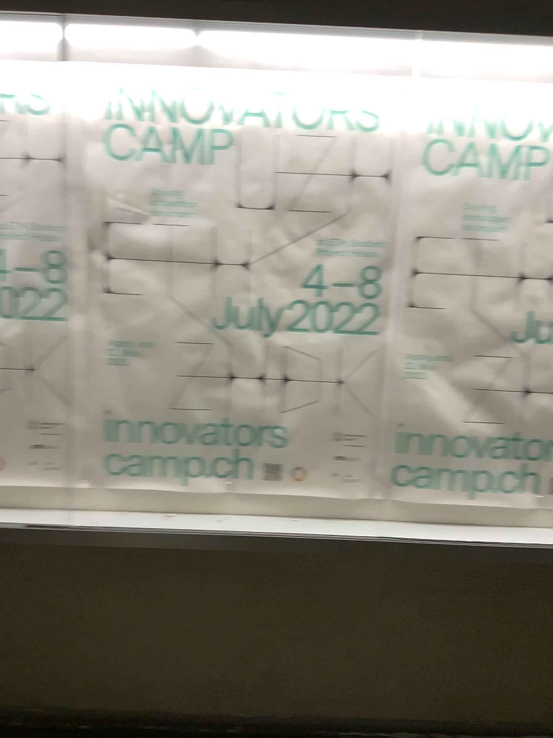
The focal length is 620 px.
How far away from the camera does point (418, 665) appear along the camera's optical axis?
204cm

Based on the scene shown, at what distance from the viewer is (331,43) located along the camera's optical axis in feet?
5.12

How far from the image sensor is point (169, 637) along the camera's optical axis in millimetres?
2031

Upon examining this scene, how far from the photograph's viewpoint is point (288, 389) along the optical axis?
186cm

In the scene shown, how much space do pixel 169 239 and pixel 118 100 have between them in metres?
0.40

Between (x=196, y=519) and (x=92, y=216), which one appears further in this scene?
(x=196, y=519)

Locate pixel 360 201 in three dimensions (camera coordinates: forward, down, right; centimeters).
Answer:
(177, -46, 24)

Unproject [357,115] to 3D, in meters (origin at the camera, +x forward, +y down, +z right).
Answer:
(1.73, -0.69, 0.23)

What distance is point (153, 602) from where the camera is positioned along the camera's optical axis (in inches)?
79.2

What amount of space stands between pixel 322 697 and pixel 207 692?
15.2 inches

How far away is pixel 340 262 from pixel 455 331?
399 mm

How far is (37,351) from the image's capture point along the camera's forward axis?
1.84 metres

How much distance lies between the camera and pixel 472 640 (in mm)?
2023

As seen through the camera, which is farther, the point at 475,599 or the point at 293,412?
the point at 475,599

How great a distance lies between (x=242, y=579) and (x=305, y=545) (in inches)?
11.9

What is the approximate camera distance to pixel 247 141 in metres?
1.74

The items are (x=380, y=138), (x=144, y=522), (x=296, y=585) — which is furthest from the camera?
(x=296, y=585)

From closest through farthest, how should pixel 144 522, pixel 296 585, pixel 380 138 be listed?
pixel 380 138 < pixel 144 522 < pixel 296 585

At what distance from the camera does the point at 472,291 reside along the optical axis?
180 cm

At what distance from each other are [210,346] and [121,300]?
295 mm

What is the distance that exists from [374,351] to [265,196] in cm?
56

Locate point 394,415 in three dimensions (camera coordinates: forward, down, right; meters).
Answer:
(1.86, 0.16, 0.36)
